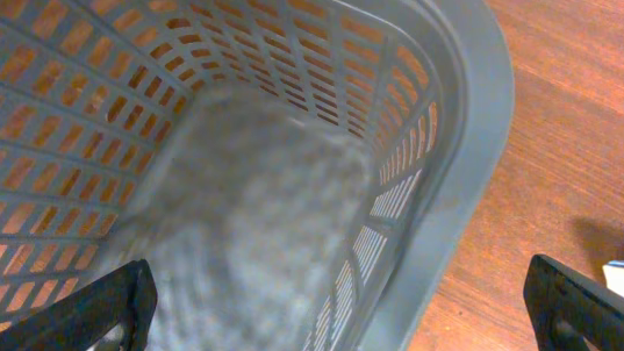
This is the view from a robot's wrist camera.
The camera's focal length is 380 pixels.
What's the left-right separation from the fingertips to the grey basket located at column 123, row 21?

7.0 inches left

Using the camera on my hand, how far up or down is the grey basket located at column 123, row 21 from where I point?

1.1 inches up

